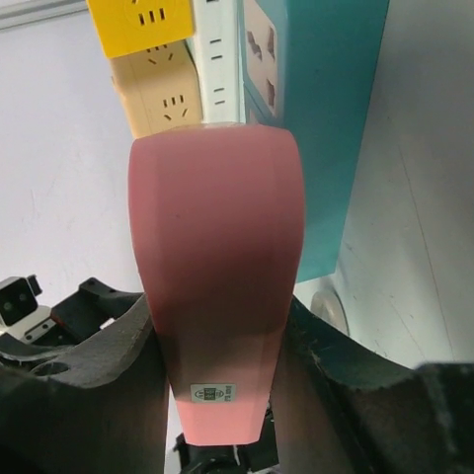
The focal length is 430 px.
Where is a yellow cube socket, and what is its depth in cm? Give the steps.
Location: (139, 25)
Endpoints: (96, 29), (193, 29)
Span in pixels = 193 - 96 = 97 px
Physical span ≈ 6.0 cm
Distance = focal length × physical span / span in pixels = 430 × 6.0 / 97 = 26.6 cm
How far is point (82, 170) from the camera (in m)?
0.837
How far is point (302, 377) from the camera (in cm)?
8.2
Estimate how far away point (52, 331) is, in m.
0.442
